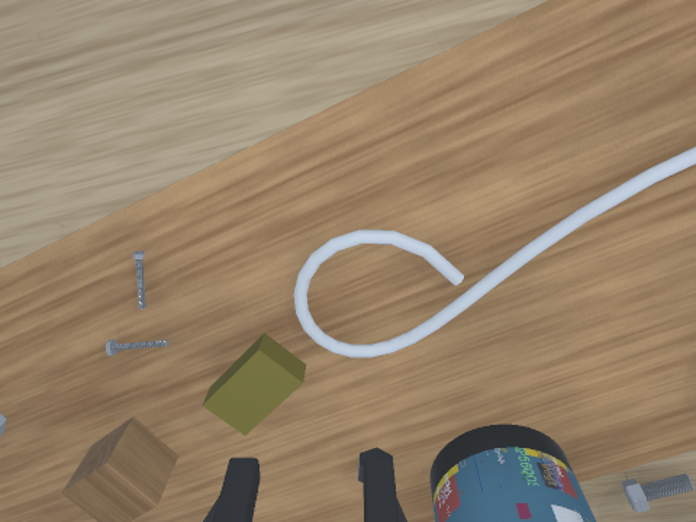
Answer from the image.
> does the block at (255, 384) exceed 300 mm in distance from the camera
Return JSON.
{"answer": false}
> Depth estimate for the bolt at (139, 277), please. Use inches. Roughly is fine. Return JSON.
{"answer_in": 9}
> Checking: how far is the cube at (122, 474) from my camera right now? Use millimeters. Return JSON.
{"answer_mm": 232}
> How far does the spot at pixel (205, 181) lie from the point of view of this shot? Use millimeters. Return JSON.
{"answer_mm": 208}
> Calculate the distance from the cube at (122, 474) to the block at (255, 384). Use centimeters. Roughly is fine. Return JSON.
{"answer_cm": 7}
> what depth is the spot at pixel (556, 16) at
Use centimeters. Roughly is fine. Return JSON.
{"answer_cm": 18}
